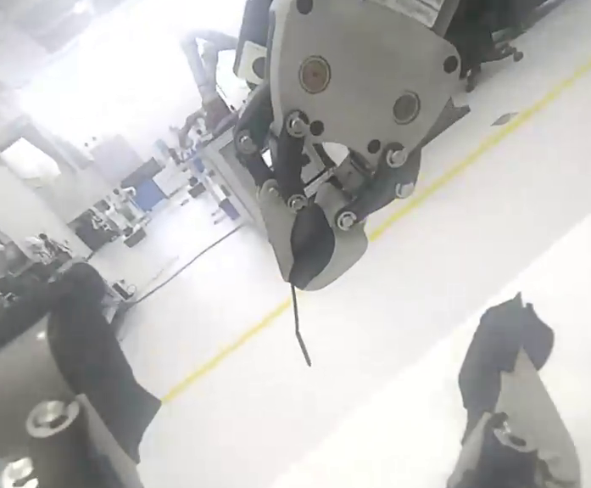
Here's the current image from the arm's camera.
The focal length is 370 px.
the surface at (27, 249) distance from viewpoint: 3.84 m
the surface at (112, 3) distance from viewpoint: 6.53 m
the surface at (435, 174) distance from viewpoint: 2.48 m
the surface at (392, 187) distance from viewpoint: 0.17 m
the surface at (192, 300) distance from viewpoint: 3.36 m
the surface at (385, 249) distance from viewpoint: 2.11 m
